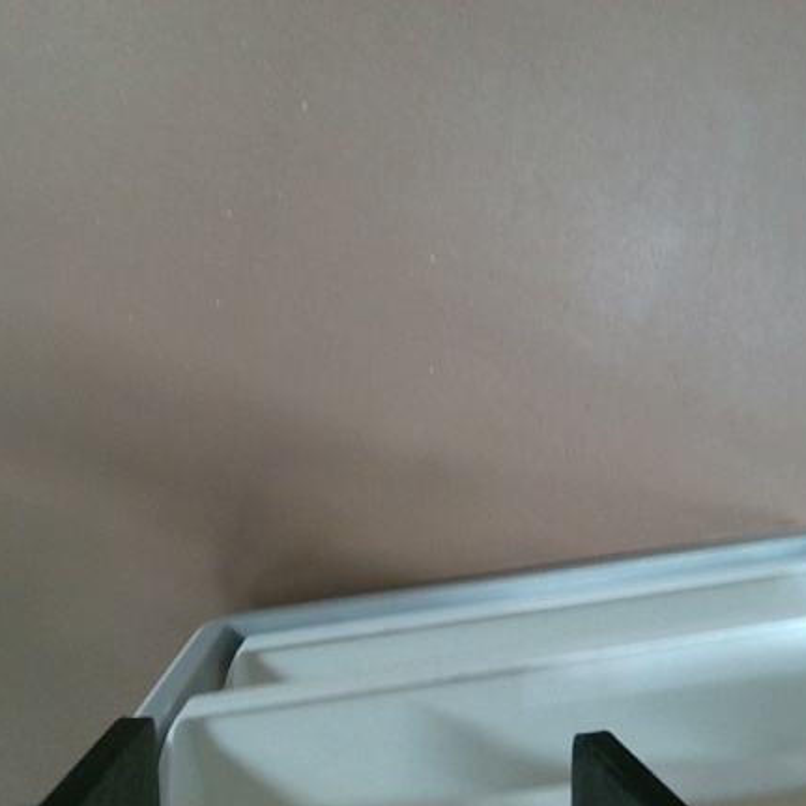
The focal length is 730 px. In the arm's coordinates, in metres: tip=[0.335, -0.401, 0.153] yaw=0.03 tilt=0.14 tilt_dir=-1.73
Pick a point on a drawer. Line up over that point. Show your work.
Drawer: at (563, 719)
Spot straight below the gripper: (405, 514)
Offset right in the picture ≈ 0.056 m
Offset up in the picture ≈ -0.040 m
Picture right, in the arm's axes = (cos(yaw), sin(yaw)) = (cos(0.03), sin(0.03)) = (1.000, 0.030)
Picture up, in the arm's axes = (-sin(yaw), cos(yaw)) = (-0.030, 1.000)
Move = offset right × picture right + offset up × picture up = 0.056 × (1.000, 0.030) + (-0.040) × (-0.030, 1.000) = (0.057, -0.038) m
New position = tip + move = (0.335, -0.401) + (0.057, -0.038) = (0.392, -0.439) m
Length of the move = √(0.057² + (-0.038)²) = 0.069 m
Lined up before moving (within 0.02 m)? 0.069 ≥ 0.02, so no
